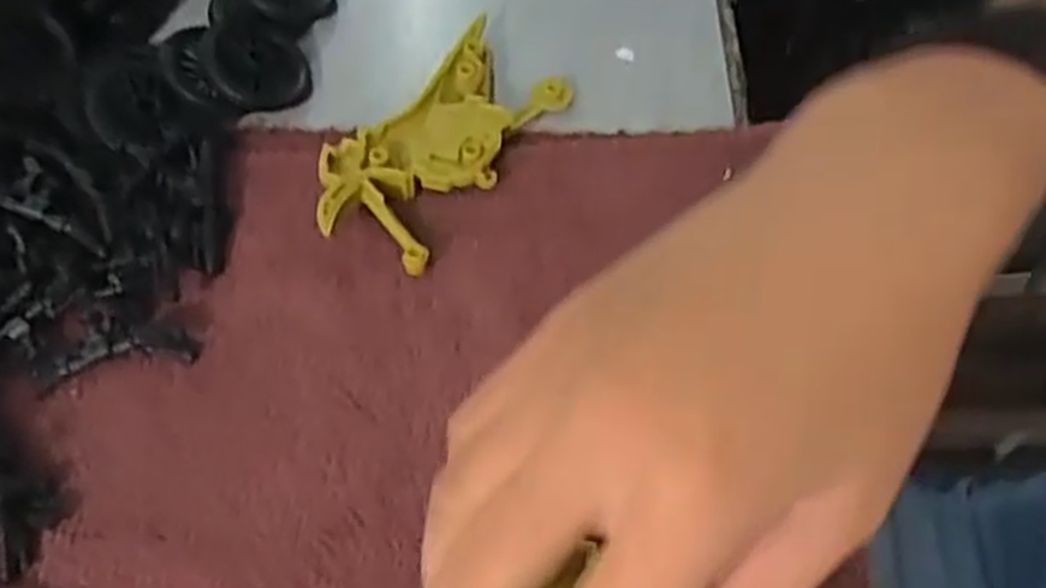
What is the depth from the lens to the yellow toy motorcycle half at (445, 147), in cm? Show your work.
Edges: (490, 48), (323, 236)
Physical size across the line of sight ≈ 8.4 cm
Size in pixels = √((490 − 323)² + (236 − 48)²) = 251 px
Focal length ≈ 960 px
Distance from the camera = focal length × physical size ÷ size in pixels = 960 × 8.4 ÷ 251 = 32.1 cm
